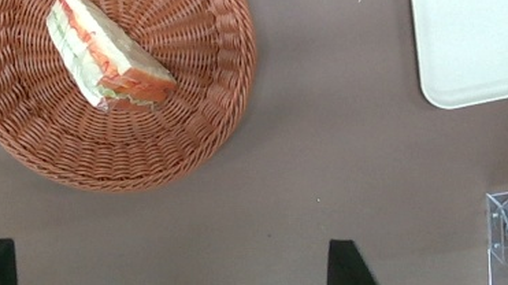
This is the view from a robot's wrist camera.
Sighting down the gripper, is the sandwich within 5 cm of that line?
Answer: No
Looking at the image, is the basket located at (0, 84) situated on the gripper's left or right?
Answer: Left
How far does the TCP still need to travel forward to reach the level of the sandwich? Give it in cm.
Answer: 30.8 cm
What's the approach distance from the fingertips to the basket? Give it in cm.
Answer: 39.1 cm
